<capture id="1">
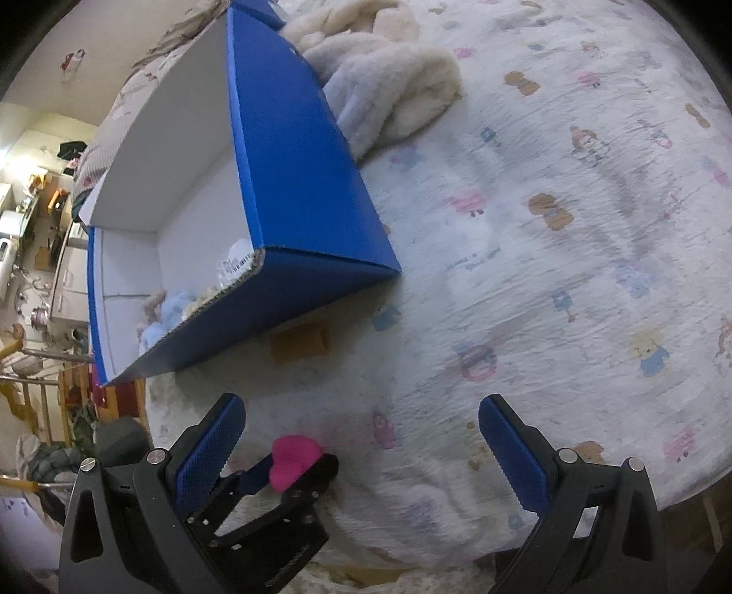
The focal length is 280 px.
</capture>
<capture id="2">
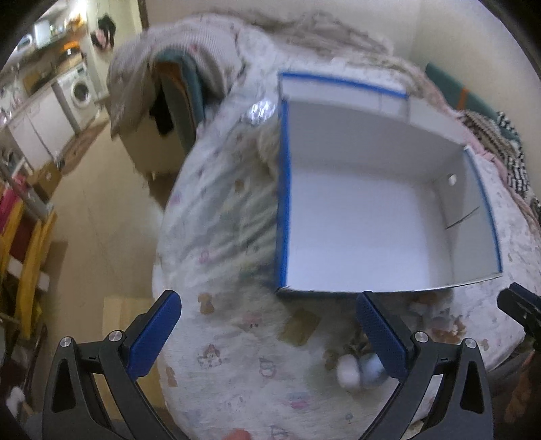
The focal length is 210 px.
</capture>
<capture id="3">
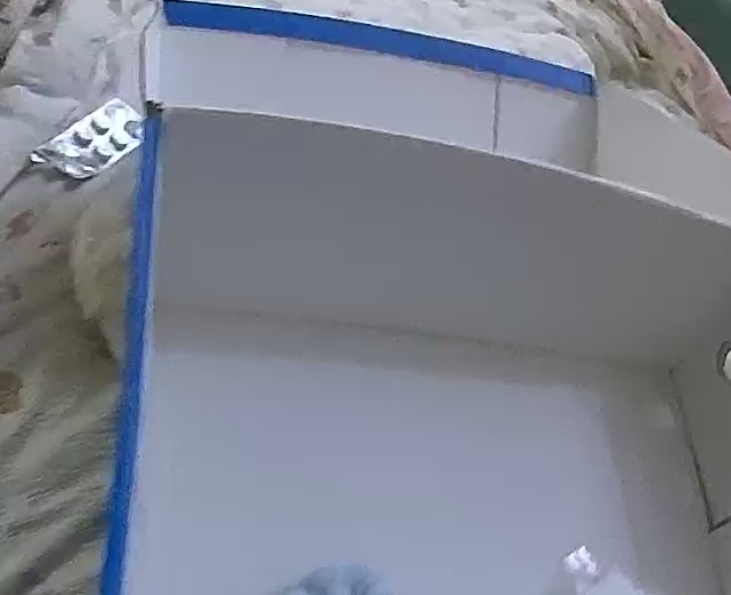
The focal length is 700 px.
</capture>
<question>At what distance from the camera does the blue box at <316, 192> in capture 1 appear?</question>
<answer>11.1 centimeters.</answer>
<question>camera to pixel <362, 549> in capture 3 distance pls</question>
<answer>29.8 centimeters.</answer>
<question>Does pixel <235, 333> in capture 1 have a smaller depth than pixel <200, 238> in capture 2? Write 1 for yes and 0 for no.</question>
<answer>1</answer>
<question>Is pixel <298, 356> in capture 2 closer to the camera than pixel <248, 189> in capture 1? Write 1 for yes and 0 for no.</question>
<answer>0</answer>
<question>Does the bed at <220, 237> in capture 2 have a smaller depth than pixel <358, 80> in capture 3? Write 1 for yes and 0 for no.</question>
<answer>1</answer>
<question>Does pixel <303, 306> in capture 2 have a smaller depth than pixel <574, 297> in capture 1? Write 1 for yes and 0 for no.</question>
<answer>0</answer>
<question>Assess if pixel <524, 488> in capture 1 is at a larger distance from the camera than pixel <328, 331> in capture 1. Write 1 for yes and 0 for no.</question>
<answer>0</answer>
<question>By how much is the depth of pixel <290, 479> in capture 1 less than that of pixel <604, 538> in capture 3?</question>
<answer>18.1 centimeters.</answer>
